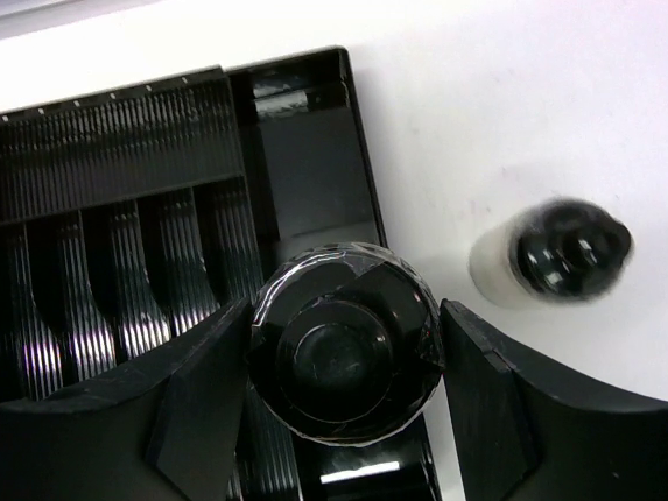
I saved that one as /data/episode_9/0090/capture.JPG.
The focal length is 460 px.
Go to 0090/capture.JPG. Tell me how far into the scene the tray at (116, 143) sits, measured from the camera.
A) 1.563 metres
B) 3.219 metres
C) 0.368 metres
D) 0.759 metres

C

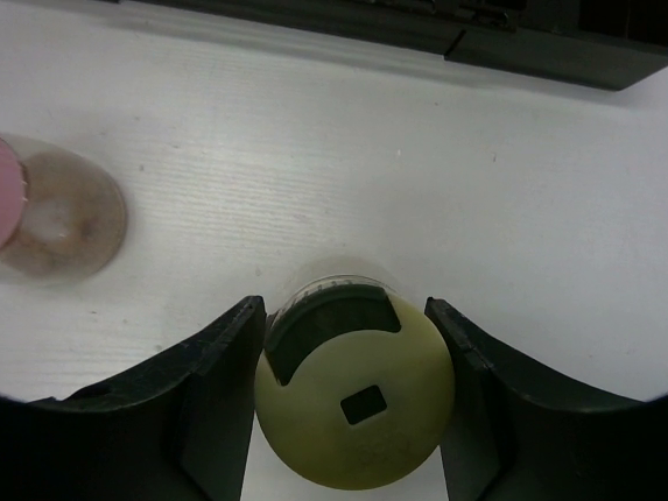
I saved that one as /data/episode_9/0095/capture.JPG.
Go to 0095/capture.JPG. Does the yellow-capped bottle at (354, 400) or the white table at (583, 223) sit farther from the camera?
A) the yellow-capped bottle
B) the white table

B

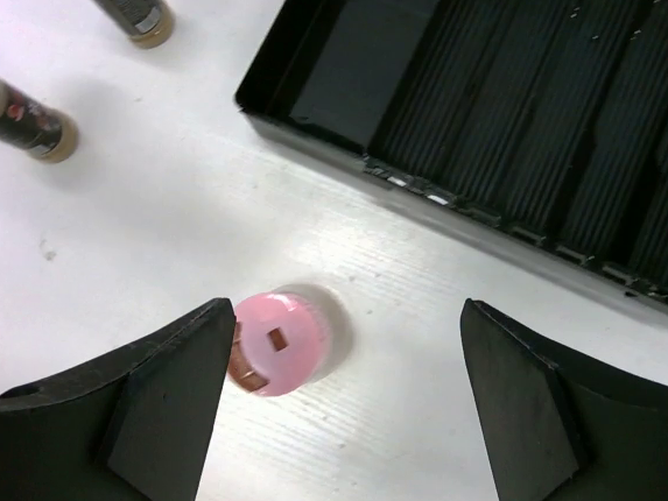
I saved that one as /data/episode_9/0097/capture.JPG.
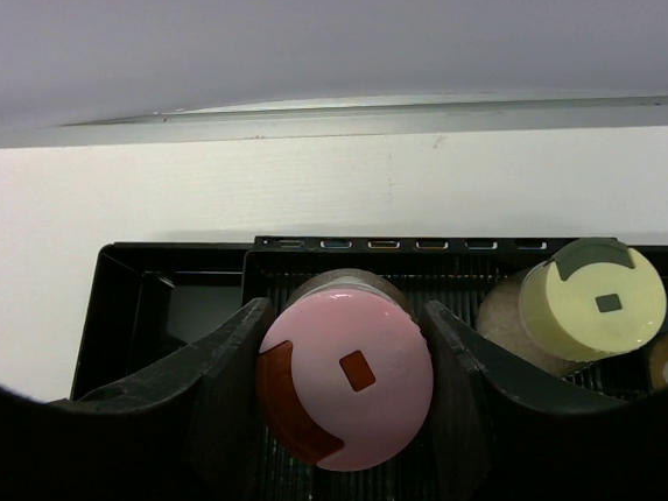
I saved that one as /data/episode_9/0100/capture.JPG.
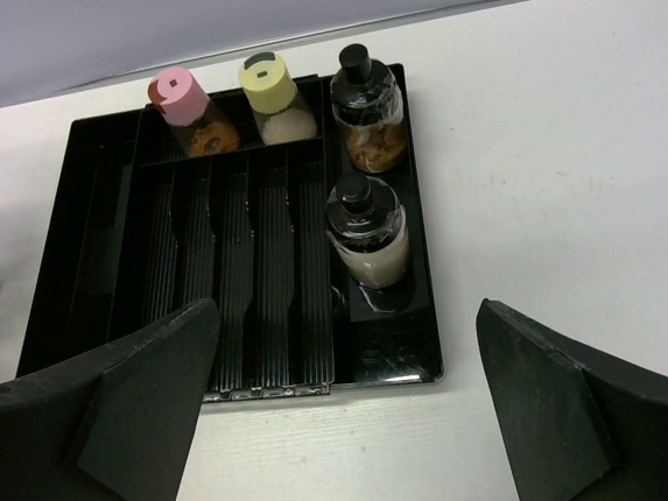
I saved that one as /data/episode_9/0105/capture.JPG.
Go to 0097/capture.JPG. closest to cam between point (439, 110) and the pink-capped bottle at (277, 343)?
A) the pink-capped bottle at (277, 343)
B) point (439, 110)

A

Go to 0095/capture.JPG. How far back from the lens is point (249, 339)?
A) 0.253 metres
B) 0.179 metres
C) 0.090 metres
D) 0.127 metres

D

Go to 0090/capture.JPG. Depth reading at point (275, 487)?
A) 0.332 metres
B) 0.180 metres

A

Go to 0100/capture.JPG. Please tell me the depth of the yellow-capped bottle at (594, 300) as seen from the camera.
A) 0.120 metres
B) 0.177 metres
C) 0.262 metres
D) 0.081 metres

B

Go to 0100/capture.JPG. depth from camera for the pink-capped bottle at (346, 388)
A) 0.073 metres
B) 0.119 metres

B

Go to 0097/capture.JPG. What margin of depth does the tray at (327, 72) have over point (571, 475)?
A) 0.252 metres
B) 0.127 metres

A

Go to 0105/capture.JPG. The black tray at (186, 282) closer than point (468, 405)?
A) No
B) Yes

A

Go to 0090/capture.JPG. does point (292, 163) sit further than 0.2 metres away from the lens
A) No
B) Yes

B

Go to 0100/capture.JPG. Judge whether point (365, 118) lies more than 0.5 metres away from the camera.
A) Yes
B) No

B

